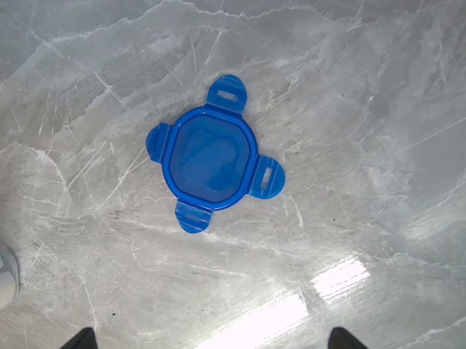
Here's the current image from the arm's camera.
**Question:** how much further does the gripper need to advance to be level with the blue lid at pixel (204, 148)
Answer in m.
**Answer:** About 0.15 m along the axis.

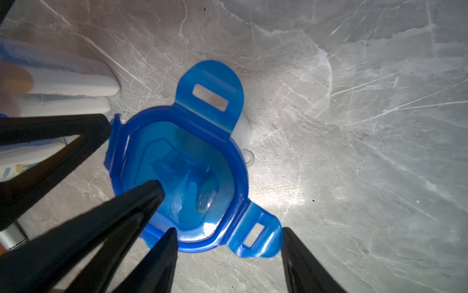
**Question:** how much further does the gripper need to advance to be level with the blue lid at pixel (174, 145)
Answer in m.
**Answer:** About 0.02 m along the axis.

